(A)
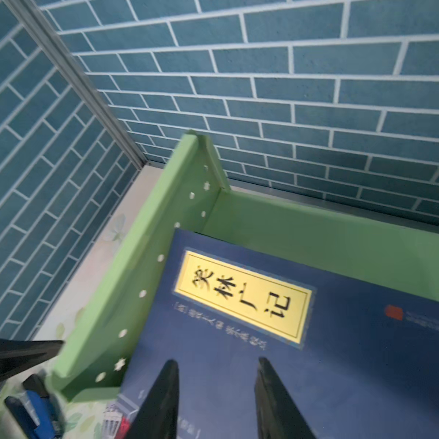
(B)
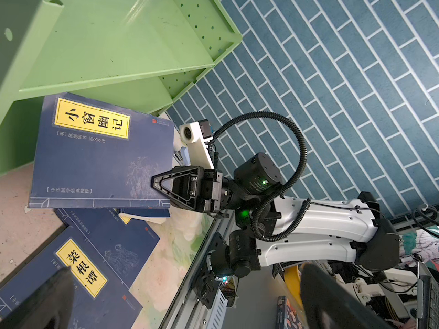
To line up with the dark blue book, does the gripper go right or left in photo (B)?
Left
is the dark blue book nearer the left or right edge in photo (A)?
Right
